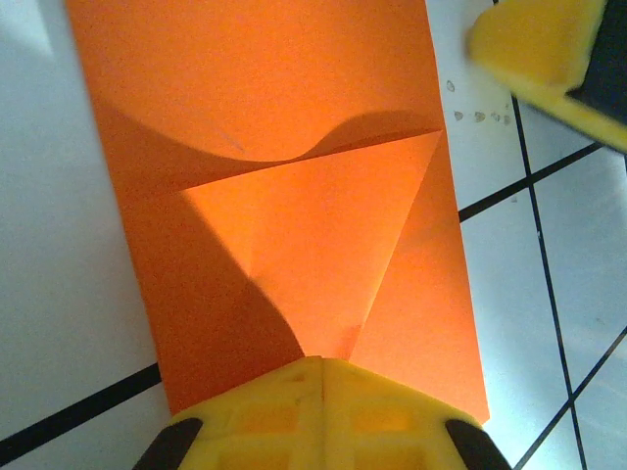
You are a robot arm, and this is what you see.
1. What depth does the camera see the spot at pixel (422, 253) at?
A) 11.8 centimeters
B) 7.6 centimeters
A
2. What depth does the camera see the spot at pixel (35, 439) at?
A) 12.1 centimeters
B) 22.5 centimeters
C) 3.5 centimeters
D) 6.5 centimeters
D
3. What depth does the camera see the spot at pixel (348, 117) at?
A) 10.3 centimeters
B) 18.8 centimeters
A
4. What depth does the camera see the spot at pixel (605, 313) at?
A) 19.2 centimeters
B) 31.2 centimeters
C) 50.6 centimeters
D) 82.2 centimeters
A
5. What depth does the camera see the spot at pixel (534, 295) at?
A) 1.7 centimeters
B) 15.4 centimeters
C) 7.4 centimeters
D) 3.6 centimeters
B
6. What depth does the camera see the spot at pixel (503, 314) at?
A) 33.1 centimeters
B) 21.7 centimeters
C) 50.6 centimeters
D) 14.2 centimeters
D
